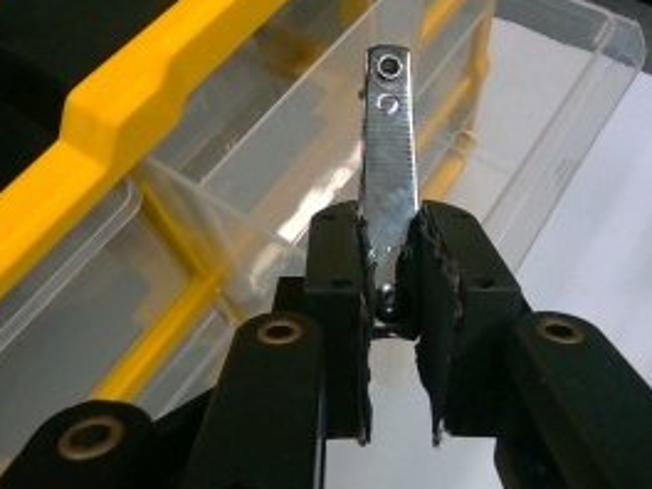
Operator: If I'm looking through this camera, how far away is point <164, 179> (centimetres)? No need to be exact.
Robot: Approx. 14 cm.
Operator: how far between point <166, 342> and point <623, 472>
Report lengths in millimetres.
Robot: Approx. 182 mm.
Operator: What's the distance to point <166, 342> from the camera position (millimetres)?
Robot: Approx. 207 mm.
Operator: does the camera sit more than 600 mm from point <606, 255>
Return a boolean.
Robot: False
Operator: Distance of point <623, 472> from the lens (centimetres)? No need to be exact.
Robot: Approx. 5 cm.
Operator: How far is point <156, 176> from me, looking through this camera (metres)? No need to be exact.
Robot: Approx. 0.15 m.
